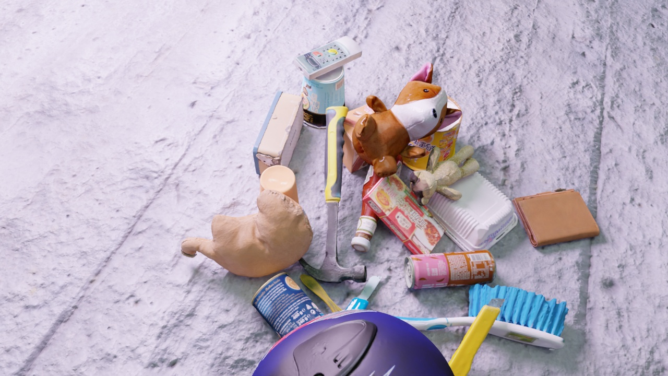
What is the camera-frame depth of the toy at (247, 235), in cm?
78.8
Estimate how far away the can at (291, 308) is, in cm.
75.0
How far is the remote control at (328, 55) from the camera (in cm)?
95.0
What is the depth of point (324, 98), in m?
0.943
